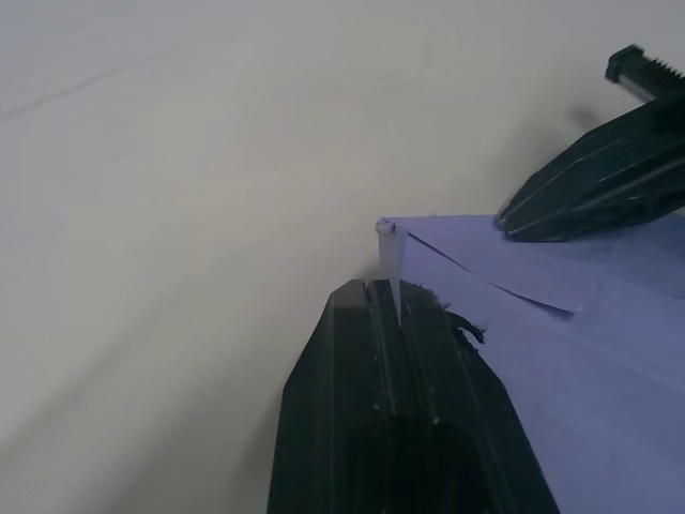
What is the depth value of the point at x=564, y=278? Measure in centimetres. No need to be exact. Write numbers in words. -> Eleven centimetres.
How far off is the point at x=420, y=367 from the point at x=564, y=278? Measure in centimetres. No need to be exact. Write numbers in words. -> Seven centimetres.
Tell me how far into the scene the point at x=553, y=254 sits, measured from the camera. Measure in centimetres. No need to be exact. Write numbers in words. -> Twelve centimetres.
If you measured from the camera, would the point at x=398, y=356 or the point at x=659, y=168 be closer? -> The point at x=398, y=356.
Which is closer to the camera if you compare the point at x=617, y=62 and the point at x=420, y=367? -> The point at x=420, y=367.
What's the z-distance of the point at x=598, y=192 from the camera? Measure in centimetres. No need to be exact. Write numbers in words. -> Eleven centimetres.
